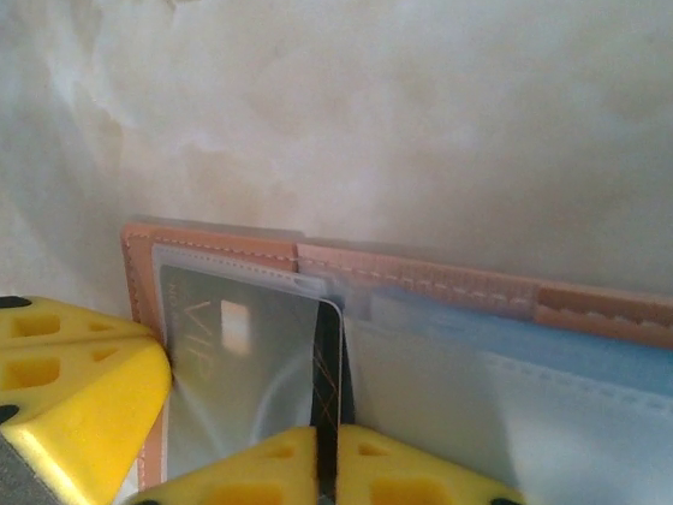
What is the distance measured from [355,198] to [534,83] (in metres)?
0.033

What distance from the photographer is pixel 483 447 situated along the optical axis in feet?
0.241

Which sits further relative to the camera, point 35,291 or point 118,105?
point 35,291

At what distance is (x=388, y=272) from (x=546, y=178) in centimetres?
2.9

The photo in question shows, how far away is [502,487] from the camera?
68mm

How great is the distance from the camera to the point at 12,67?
14.0 cm

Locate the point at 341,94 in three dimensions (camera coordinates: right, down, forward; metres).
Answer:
(0.001, -0.026, 0.080)

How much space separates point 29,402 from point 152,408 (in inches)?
1.16

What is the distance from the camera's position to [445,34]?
0.069 meters

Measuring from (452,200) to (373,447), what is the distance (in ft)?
0.142

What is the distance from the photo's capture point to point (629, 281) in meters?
0.062

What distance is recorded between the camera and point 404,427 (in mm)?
82

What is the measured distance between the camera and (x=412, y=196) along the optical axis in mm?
77

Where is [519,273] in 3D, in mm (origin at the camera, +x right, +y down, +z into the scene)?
(27, 3, 70)

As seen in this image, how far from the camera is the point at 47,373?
100mm

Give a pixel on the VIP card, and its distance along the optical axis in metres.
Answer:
(244, 362), 0.103 metres

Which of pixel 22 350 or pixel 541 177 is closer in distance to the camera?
pixel 541 177
